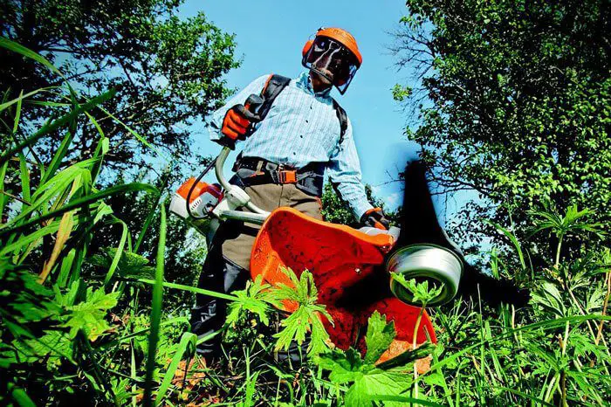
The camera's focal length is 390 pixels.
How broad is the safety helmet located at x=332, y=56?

0.28 m

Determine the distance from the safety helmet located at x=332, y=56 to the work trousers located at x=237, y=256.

1.20 m

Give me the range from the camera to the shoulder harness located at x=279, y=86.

2.09 m

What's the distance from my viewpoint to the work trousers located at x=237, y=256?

1.74 m

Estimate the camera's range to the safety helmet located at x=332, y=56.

2.14 m

